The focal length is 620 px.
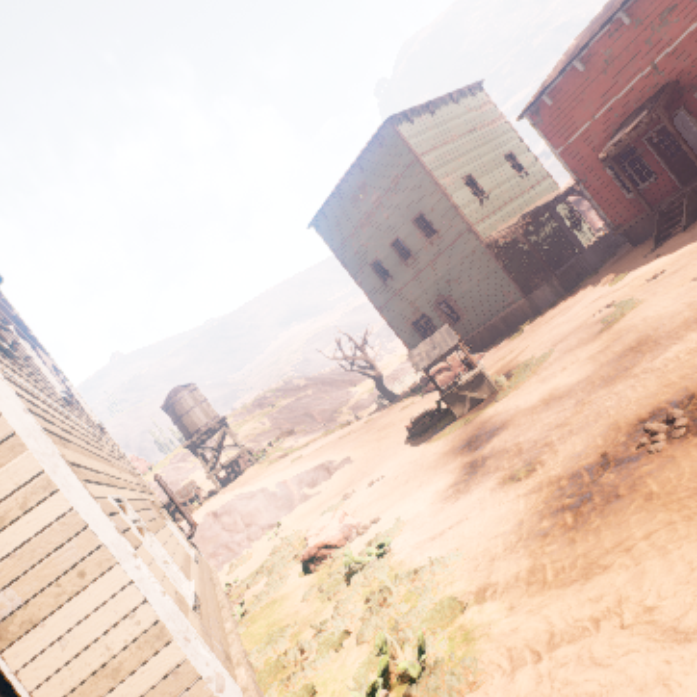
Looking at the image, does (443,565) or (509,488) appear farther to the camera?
(509,488)

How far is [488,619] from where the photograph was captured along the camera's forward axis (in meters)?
6.04

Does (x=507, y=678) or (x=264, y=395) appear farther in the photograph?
(x=264, y=395)

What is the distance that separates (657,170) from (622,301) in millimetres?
10761

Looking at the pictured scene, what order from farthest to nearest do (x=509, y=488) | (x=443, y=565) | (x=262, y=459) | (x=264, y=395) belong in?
1. (x=264, y=395)
2. (x=262, y=459)
3. (x=509, y=488)
4. (x=443, y=565)

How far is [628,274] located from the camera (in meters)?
20.0

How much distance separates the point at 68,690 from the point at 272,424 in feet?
152

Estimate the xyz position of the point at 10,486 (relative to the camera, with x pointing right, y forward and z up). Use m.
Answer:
(-3.04, 5.32, -1.25)

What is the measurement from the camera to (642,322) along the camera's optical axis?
41.8 ft

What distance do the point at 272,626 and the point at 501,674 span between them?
666cm

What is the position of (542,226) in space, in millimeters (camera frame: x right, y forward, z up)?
(9483, 31407, 5881)

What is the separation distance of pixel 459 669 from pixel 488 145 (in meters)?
30.1

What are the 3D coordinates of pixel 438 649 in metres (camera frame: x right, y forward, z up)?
(0.91, 6.10, -3.09)

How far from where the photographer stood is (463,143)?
31.0m

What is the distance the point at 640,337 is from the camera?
11884mm

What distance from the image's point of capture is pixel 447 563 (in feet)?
26.2

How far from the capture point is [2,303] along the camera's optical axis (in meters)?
13.9

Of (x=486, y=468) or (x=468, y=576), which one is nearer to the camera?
(x=468, y=576)

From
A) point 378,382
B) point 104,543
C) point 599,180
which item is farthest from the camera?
point 378,382

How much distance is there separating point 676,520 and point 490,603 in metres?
2.01

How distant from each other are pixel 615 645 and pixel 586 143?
79.0 feet

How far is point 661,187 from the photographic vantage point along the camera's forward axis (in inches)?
940

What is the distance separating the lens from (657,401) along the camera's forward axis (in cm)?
844
